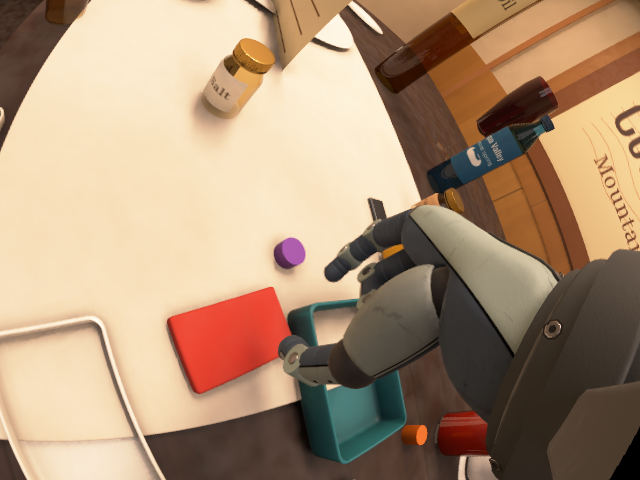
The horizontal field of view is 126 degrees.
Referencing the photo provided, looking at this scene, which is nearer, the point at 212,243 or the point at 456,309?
the point at 456,309

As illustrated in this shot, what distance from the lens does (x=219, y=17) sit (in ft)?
1.096

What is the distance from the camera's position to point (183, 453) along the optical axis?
14.8 cm

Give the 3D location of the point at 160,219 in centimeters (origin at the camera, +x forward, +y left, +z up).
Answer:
(19.7, 12.0, 1.5)

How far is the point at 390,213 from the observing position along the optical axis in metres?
0.430

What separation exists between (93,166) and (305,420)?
26.7 cm

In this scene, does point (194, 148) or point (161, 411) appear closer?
point (161, 411)

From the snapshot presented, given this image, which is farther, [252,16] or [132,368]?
[252,16]

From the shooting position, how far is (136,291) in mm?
168

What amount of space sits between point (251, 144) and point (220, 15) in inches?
10.41

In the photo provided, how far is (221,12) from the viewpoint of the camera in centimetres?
34.2

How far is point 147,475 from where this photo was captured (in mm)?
122

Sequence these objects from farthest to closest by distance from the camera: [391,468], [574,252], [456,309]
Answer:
[574,252]
[391,468]
[456,309]

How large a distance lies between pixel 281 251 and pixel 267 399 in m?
0.124

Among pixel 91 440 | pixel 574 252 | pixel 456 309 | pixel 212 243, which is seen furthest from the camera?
pixel 574 252

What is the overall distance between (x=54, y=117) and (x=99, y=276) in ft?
0.461

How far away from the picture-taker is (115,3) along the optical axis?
21.2cm

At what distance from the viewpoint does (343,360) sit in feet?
0.286

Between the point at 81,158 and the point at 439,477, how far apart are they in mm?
567

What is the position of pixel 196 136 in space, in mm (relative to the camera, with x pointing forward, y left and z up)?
(244, 116, 97)

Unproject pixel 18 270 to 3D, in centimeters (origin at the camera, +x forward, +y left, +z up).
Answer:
(11.2, 19.0, -1.9)

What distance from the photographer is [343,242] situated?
0.330 metres

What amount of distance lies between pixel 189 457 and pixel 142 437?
44 millimetres
